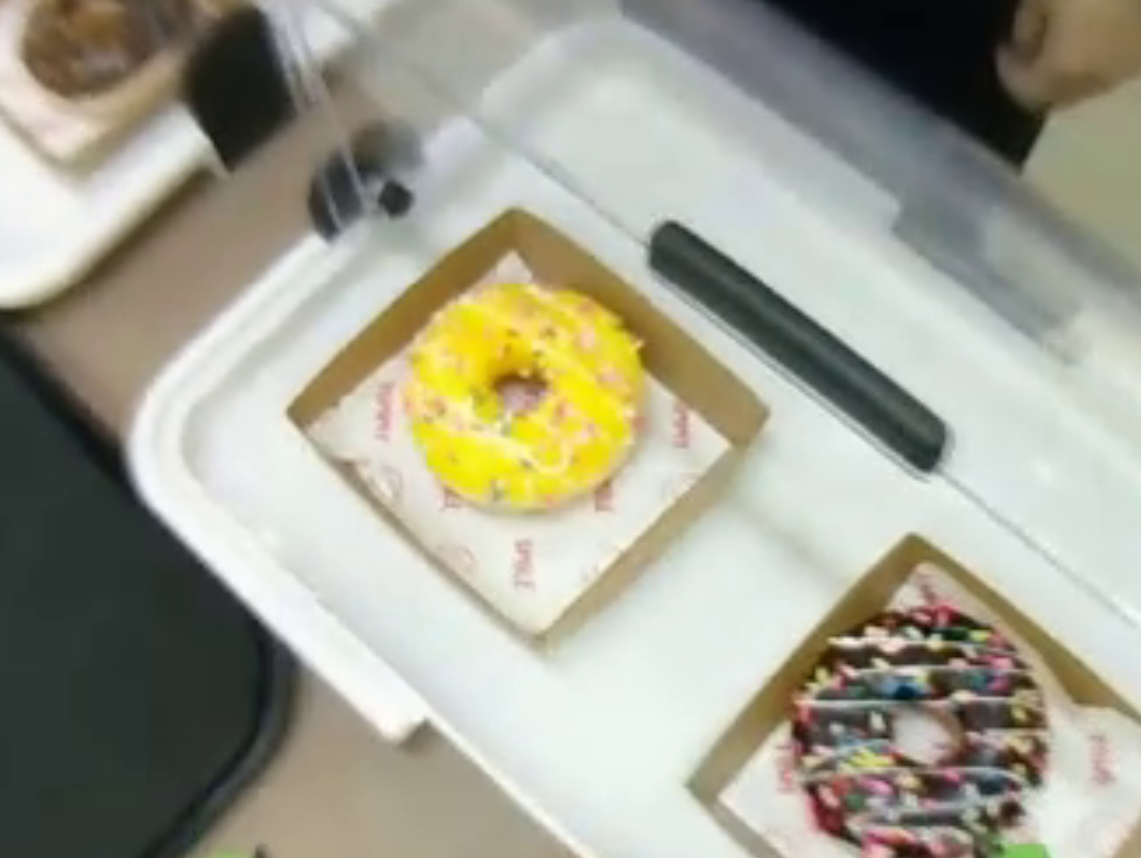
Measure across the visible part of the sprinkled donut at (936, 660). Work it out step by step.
Physical span ≈ 9.0 cm
Edges: (808, 790), (1033, 678)
Apparent span = sqrt((1033 - 808)^2 + (790 - 678)^2) = 251 px
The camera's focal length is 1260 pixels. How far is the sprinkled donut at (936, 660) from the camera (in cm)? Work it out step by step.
Depth = focal length * physical span / apparent span = 1260 * 9.0 / 251 = 45.2 cm
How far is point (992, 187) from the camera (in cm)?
35.8
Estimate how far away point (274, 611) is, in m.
0.452
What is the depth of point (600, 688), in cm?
46.9
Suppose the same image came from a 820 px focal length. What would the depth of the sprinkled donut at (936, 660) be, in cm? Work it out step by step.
Depth = focal length * physical span / apparent span = 820 * 9.0 / 251 = 29.4 cm
